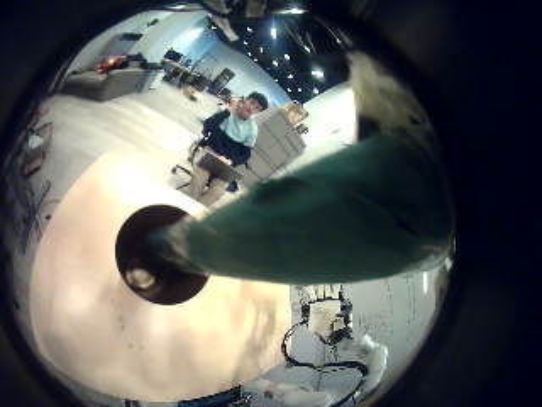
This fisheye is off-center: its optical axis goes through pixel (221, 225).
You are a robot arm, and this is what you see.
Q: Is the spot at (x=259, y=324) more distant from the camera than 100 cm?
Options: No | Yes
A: No
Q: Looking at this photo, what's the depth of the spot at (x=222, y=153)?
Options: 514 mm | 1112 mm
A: 1112 mm
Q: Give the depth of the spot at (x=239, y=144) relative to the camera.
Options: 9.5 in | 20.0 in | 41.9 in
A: 41.9 in
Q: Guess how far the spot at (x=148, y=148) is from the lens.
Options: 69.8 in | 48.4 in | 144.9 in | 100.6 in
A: 48.4 in
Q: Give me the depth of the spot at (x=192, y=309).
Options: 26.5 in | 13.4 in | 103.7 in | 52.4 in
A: 13.4 in
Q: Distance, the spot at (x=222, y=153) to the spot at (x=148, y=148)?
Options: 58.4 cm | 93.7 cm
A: 93.7 cm
